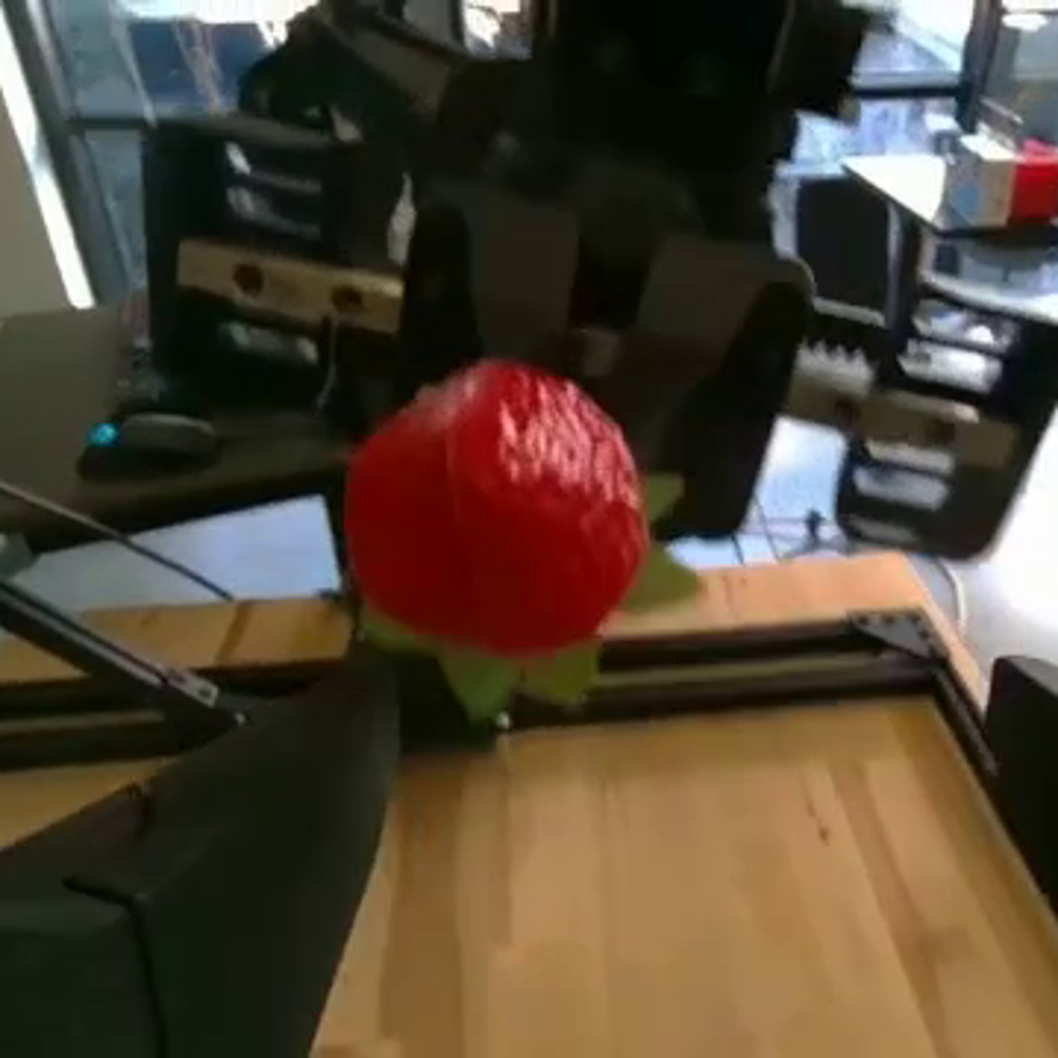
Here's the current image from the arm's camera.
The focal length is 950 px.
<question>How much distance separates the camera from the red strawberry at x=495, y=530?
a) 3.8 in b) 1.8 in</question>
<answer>a</answer>
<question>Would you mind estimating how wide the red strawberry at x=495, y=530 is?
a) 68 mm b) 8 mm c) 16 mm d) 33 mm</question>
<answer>d</answer>
